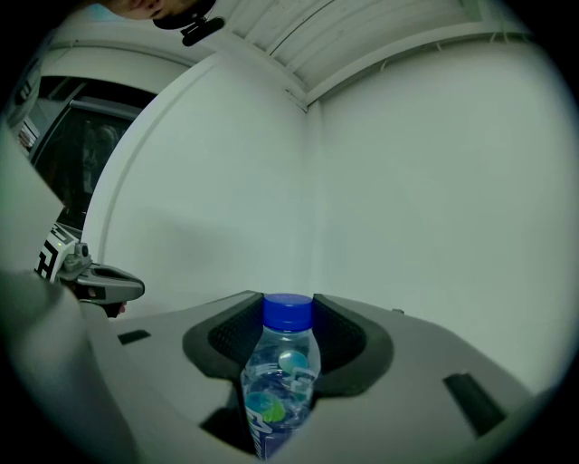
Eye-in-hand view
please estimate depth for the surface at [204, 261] 19.7 in
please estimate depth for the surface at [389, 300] 17.9 in
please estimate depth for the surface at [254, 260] 25.7 in
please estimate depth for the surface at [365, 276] 22.0 in
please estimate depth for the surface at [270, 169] 30.8 in
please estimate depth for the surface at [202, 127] 20.6 in
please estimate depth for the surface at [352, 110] 31.4 in
